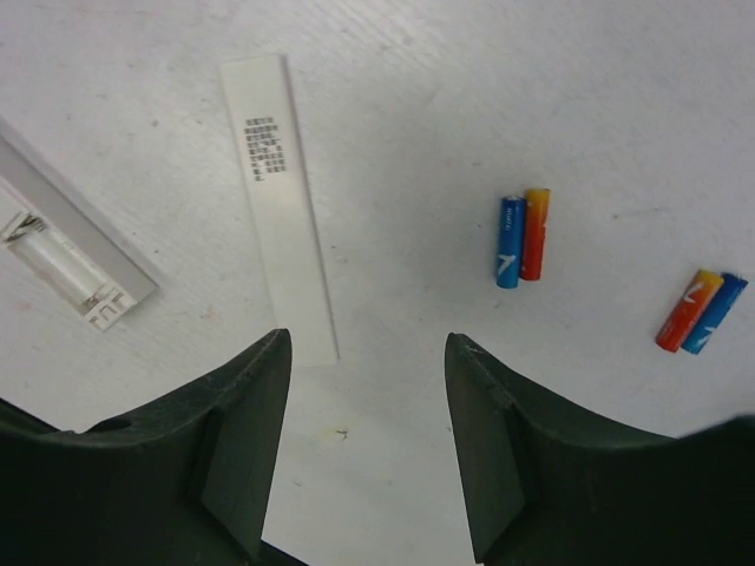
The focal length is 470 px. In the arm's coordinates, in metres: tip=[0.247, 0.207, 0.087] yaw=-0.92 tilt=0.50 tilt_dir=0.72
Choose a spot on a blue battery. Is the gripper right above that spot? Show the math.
Blue battery: at (720, 307)
Going straight down, the gripper lands at: (374, 258)
Gap right in the picture ≈ 0.165 m
Gap up in the picture ≈ -0.016 m
Picture right, in the arm's axes = (cos(yaw), sin(yaw)) = (cos(-0.92), sin(-0.92)) = (0.606, -0.796)
Picture up, in the arm's axes = (-sin(yaw), cos(yaw)) = (0.796, 0.606)
Move = gap right × picture right + gap up × picture up = 0.165 × (0.606, -0.796) + (-0.016) × (0.796, 0.606) = (0.087, -0.141) m
Goal = tip + move = (0.247, 0.207) + (0.087, -0.141) = (0.334, 0.066) m
Length of the move = √(0.087² + (-0.141)²) = 0.166 m
Lined up (within 0.02 m)? 0.166 ≥ 0.02, so no
